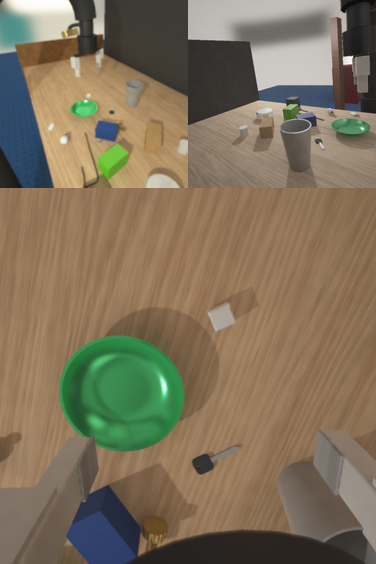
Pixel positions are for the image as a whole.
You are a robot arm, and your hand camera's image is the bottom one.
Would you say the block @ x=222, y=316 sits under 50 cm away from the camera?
yes
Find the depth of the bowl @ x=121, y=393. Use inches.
12.0 in
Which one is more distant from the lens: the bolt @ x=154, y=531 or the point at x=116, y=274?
the bolt @ x=154, y=531
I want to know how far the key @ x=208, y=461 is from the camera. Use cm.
33.5 cm
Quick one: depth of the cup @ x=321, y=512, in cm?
26.6 cm
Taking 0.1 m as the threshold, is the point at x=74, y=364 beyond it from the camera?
yes
